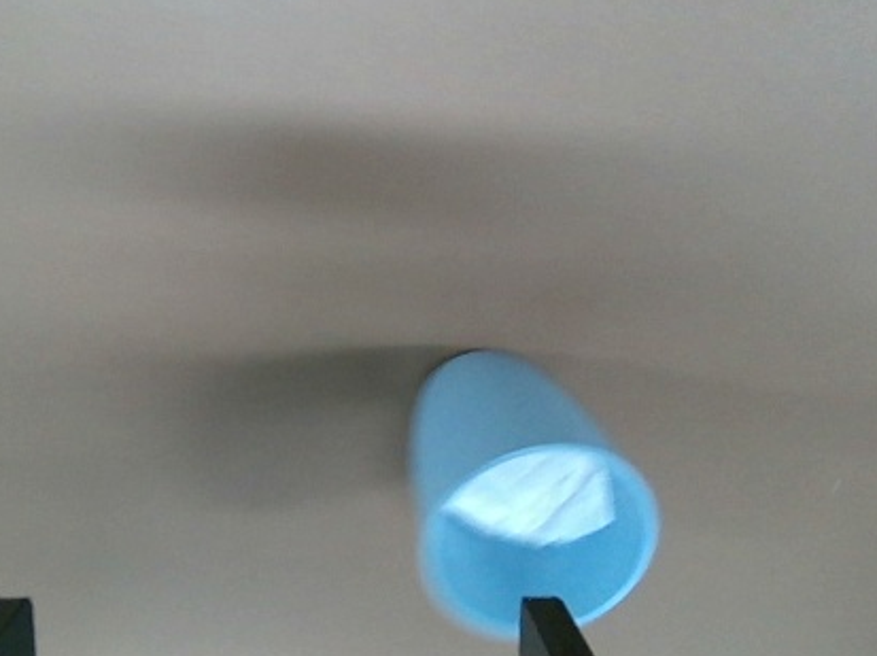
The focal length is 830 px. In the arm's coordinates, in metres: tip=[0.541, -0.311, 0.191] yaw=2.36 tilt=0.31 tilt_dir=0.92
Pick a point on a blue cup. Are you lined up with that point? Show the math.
Blue cup: pixel (529, 506)
Where the gripper would land: (286, 273)
Error right in the picture ≈ 0.095 m
Error up in the picture ≈ -0.082 m
Picture right, in the arm's axes = (cos(yaw), sin(yaw)) = (cos(2.36), sin(2.36)) = (-0.710, 0.704)
Picture up, in the arm's axes = (-sin(yaw), cos(yaw)) = (-0.704, -0.710)
Move = error right · picture right + error up · picture up = 0.095 · (-0.710, 0.704) + (-0.082) · (-0.704, -0.710) = (-0.010, 0.125) m
Goal = tip + move = (0.541, -0.311) + (-0.010, 0.125) = (0.531, -0.186) m
Length of the move = √((-0.010)² + 0.125²) = 0.125 m
Lined up (within 0.02 m)? 0.125 ≥ 0.02, so no
